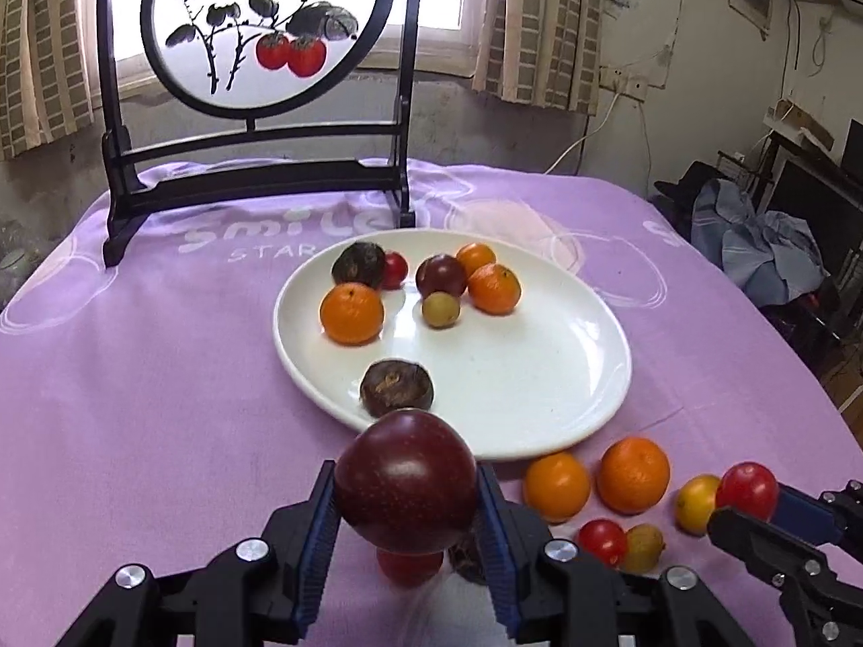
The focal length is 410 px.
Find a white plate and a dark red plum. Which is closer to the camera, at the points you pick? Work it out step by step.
White plate: at (546, 386), depth ≈ 27.7 cm
Dark red plum: at (408, 480), depth ≈ 9.5 cm
Depths: 9.5 < 27.7
Closer: dark red plum
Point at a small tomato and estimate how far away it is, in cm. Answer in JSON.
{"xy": [603, 541], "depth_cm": 17.9}
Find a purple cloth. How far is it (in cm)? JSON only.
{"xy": [109, 400], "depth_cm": 23.8}
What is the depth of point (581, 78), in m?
0.758
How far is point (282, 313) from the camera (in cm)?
27.3
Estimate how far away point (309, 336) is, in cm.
28.5
